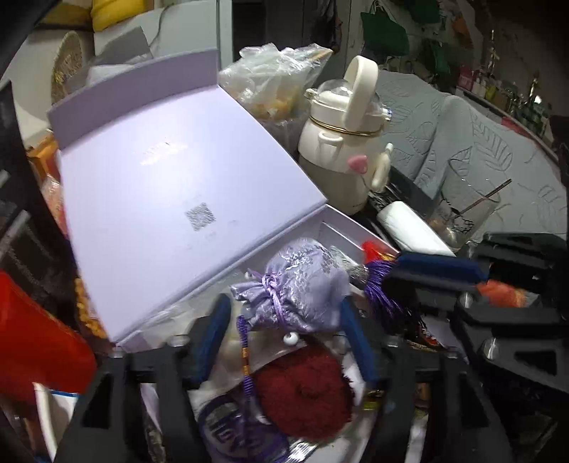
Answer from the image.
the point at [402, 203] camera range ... 260 mm
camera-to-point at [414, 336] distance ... 135 mm
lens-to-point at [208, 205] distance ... 167 mm
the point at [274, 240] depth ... 178 mm
